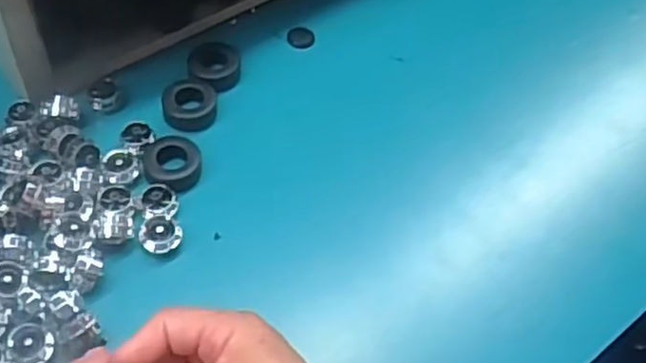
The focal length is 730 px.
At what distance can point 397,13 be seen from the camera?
0.631m

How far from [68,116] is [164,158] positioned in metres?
0.075

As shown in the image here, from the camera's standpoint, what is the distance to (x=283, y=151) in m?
0.630

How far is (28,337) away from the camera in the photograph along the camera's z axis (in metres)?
0.378

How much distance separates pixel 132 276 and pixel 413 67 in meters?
0.305

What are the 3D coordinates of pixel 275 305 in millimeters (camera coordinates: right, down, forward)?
(-44, 113, 656)

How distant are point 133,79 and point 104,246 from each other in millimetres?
154

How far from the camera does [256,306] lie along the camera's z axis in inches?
25.66

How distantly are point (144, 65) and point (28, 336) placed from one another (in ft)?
0.774

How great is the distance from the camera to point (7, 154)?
0.455 meters

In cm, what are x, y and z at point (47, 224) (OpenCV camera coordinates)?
(-16.6, 2.6, 42.2)

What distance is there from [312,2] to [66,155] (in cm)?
26.0

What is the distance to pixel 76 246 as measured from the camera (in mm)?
416

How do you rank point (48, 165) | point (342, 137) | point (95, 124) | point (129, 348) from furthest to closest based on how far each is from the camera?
1. point (342, 137)
2. point (95, 124)
3. point (48, 165)
4. point (129, 348)

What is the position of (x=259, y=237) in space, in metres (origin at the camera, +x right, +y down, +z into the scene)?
(-0.057, 0.050, 0.646)

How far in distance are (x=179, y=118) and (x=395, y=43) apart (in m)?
0.210

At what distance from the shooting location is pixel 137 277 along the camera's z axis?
0.438 m

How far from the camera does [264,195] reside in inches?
25.15

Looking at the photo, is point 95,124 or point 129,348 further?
point 95,124

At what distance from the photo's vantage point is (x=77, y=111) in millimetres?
487

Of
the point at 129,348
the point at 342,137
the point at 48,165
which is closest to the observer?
the point at 129,348

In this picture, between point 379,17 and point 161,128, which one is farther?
point 379,17

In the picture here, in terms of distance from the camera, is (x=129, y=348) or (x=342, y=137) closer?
(x=129, y=348)
